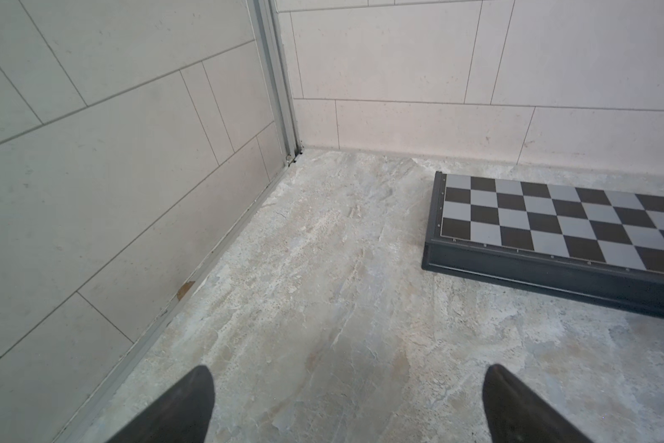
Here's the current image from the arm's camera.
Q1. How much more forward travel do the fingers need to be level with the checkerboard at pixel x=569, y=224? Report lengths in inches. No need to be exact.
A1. 7 in

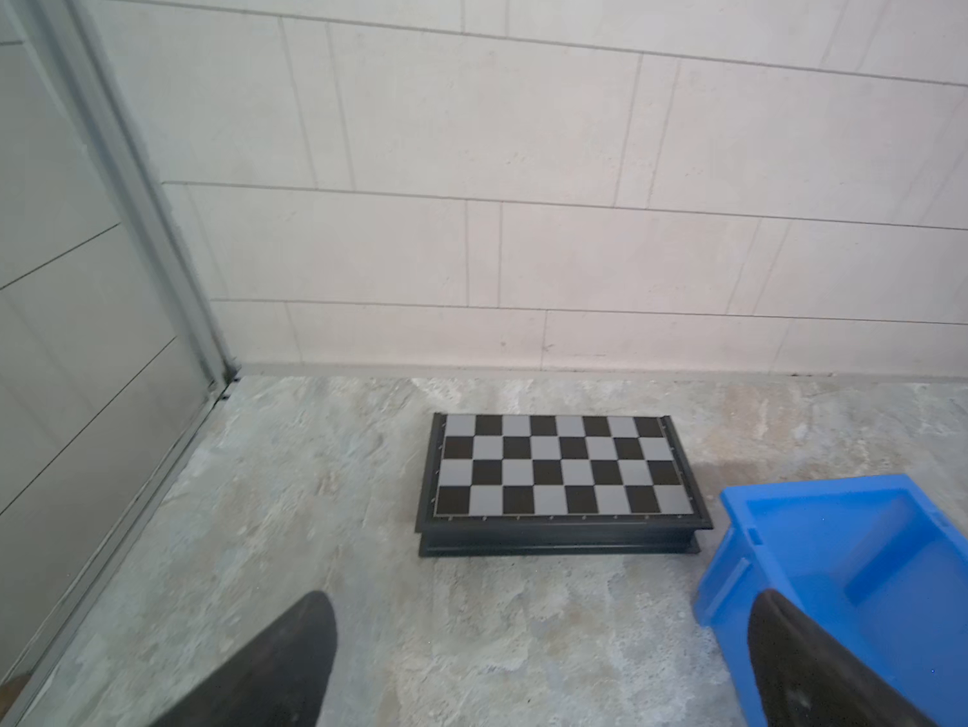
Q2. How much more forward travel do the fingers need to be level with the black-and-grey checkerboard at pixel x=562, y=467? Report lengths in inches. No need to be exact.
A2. 10 in

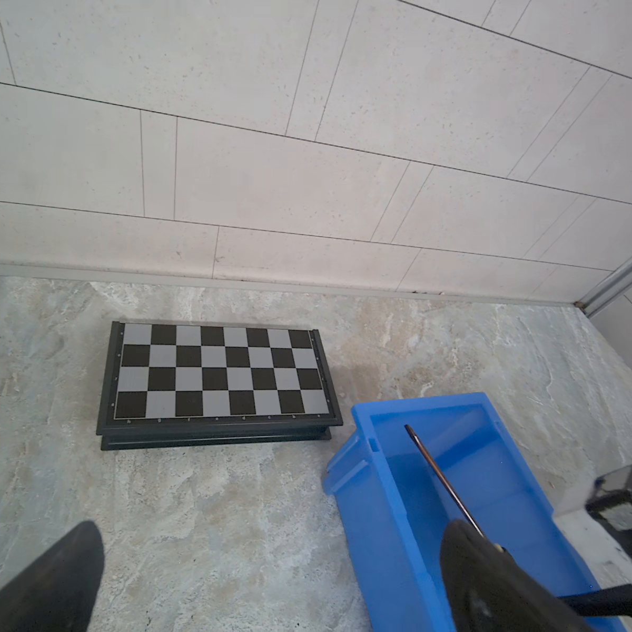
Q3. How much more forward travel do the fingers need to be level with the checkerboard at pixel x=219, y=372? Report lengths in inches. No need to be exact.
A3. 10 in

